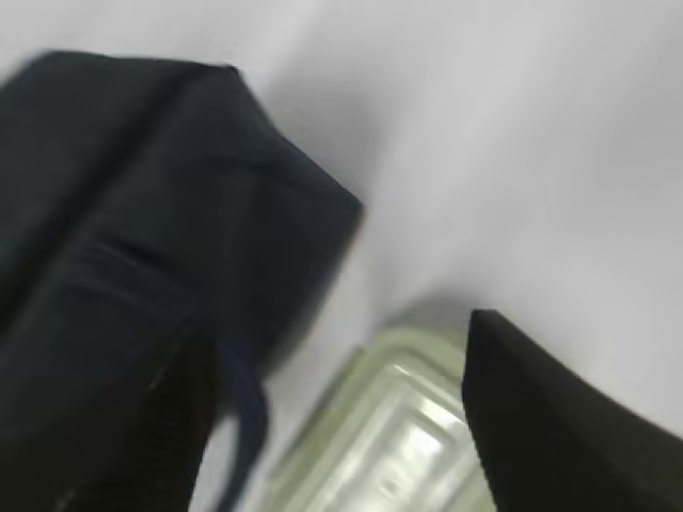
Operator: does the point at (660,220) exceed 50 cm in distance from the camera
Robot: no
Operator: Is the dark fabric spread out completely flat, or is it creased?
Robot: It is creased.
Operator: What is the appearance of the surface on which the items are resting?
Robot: The items are resting on a plain, smooth surface that is white or light grey.
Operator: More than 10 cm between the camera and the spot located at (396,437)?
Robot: yes
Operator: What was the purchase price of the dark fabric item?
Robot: The price of the dark fabric item cannot be determined from the photo.
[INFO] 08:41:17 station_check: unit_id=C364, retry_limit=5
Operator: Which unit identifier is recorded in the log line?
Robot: The unit identifier is C364.
